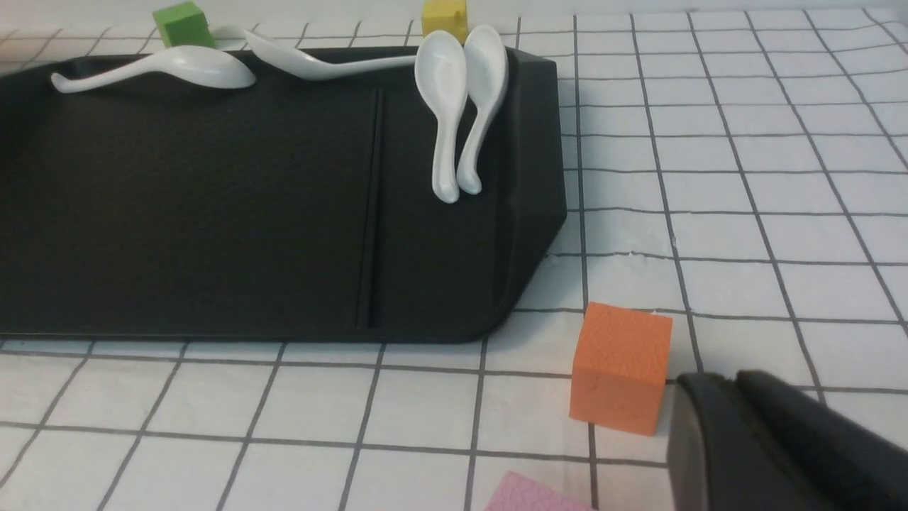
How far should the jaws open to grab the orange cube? Approximately 0.032 meters
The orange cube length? Approximately 0.048 meters
